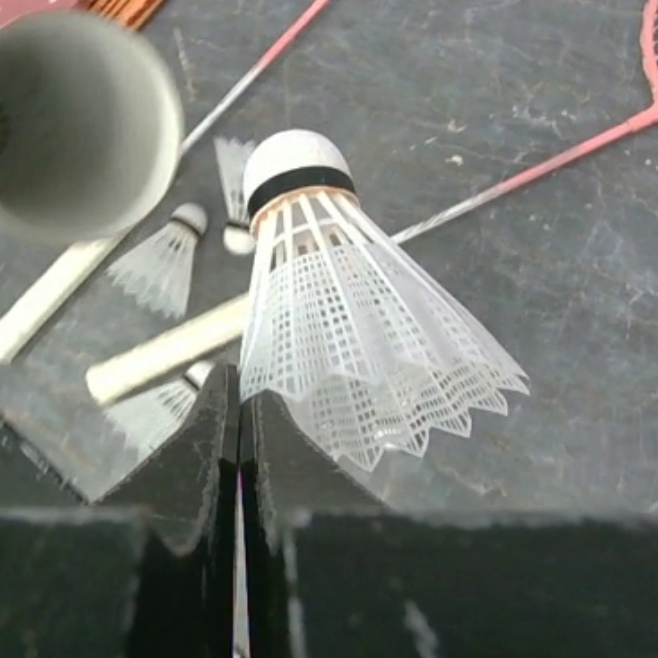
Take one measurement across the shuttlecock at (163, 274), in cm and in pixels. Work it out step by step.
Actual span ≈ 7.2 cm
Opposite edges: (138, 300), (204, 234)
Apparent span = √((204 - 138)² + (300 - 234)²) = 93 px
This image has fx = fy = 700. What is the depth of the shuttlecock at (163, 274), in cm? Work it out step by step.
Depth = focal length × actual span / apparent span = 700 × 7.2 / 93 = 54.2 cm
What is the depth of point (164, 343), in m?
0.494
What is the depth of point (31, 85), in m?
0.226
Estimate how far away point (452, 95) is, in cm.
48.8
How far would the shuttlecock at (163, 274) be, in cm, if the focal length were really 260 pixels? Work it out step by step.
Depth = focal length × actual span / apparent span = 260 × 7.2 / 93 = 20.1 cm
